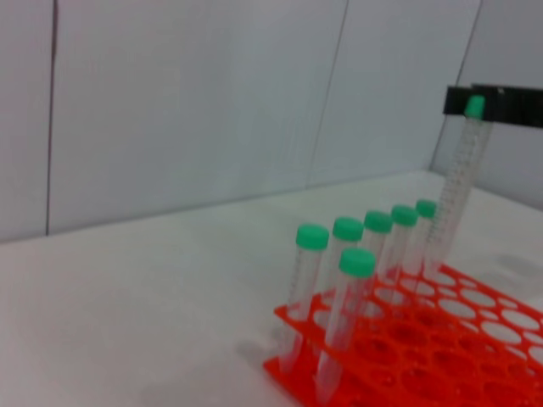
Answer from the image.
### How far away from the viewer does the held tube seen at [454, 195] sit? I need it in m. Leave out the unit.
0.435

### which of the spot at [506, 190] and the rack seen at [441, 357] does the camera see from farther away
spot at [506, 190]

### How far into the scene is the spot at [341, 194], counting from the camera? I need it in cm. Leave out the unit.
80.4

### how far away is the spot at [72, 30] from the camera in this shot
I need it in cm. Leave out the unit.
46.7

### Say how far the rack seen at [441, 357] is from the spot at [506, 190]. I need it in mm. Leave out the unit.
703

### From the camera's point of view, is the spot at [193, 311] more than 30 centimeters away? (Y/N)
Y.

